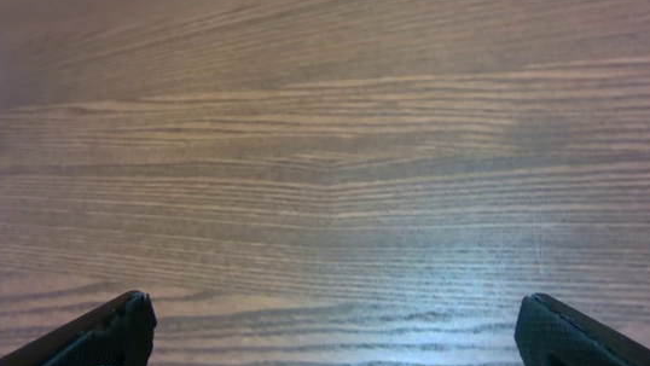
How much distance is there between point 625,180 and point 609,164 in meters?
0.01

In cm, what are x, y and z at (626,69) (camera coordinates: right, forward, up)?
(18.5, 23.1, 7.0)

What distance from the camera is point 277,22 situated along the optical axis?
36.1cm

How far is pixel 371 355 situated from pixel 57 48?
0.49 meters

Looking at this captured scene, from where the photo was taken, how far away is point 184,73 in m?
0.36

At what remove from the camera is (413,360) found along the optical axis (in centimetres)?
18.0

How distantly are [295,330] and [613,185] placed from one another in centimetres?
18.0

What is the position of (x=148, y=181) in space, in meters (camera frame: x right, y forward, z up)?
(-0.130, 0.291, 0.001)

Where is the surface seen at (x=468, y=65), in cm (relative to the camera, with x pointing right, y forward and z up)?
(10.0, 26.8, 8.2)

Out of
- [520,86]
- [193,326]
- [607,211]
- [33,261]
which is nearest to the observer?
[607,211]

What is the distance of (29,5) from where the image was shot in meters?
0.55

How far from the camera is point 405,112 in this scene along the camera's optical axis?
260 millimetres

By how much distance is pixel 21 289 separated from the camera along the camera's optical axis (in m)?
0.27

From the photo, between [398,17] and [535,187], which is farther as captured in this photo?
[398,17]

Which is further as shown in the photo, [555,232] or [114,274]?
[114,274]

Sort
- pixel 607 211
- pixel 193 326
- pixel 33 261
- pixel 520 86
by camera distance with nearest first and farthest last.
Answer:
pixel 607 211
pixel 193 326
pixel 520 86
pixel 33 261

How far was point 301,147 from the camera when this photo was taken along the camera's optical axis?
0.27 m

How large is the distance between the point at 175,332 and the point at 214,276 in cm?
3.6

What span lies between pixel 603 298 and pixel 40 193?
38.3cm

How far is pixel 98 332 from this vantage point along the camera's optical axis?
76mm

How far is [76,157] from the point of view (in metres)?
0.33

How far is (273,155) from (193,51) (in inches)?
6.72

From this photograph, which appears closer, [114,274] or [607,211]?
[607,211]
